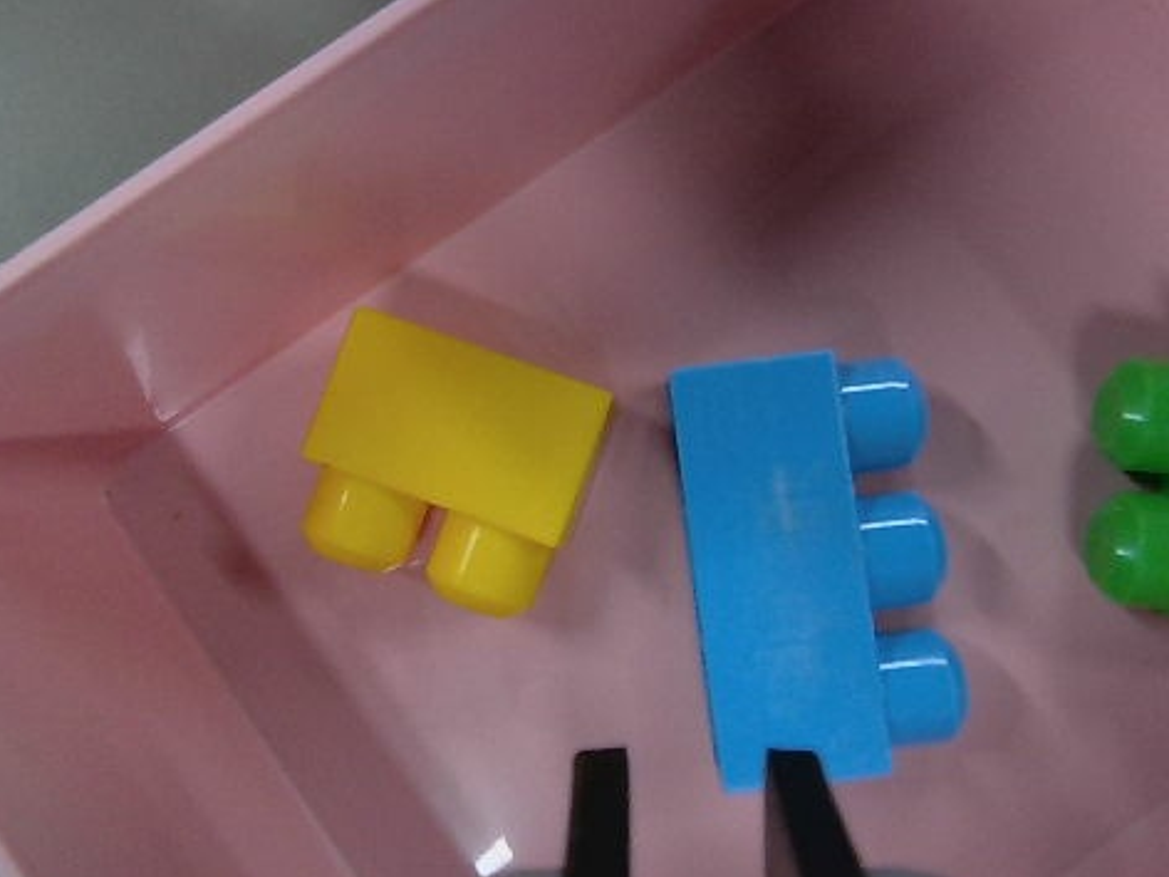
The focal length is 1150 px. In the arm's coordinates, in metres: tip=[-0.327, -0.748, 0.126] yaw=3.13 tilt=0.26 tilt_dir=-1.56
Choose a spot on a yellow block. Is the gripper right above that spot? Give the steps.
Yellow block: at (469, 429)
Going straight down, the gripper lands at: (680, 699)
Offset right in the image ≈ -0.047 m
Offset up in the image ≈ 0.064 m
Image right, in the arm's axes = (cos(yaw), sin(yaw)) = (cos(3.13), sin(3.13)) = (-1.000, 0.012)
Image up, in the arm's axes = (-sin(yaw), cos(yaw)) = (-0.012, -1.000)
Move = offset right × image right + offset up × image up = -0.047 × (-1.000, 0.012) + 0.064 × (-0.012, -1.000) = (0.046, -0.065) m
Goal = tip + move = (-0.327, -0.748) + (0.046, -0.065) = (-0.281, -0.813) m
Length of the move = √(0.046² + (-0.065)²) = 0.080 m
Lined up (within 0.02 m)? 0.080 ≥ 0.02, so no
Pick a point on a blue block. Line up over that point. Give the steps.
Blue block: at (798, 558)
Going straight down, the gripper lands at: (680, 699)
Offset right in the image ≈ 0.027 m
Offset up in the image ≈ 0.034 m
Image right, in the arm's axes = (cos(yaw), sin(yaw)) = (cos(3.13), sin(3.13)) = (-1.000, 0.012)
Image up, in the arm's axes = (-sin(yaw), cos(yaw)) = (-0.012, -1.000)
Move = offset right × image right + offset up × image up = 0.027 × (-1.000, 0.012) + 0.034 × (-0.012, -1.000) = (-0.027, -0.034) m
Goal = tip + move = (-0.327, -0.748) + (-0.027, -0.034) = (-0.354, -0.782) m
Length of the move = √((-0.027)² + (-0.034)²) = 0.043 m
Lined up to begin with (within 0.02 m)? 0.043 ≥ 0.02, so no
